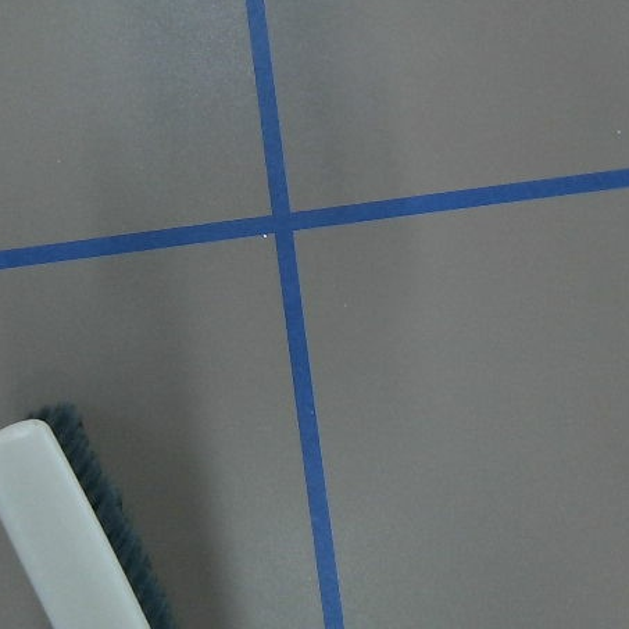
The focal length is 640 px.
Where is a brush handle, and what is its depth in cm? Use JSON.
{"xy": [59, 539], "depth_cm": 28.8}
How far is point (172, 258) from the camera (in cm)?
34.3
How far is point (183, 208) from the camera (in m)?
0.34
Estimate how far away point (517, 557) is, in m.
0.33
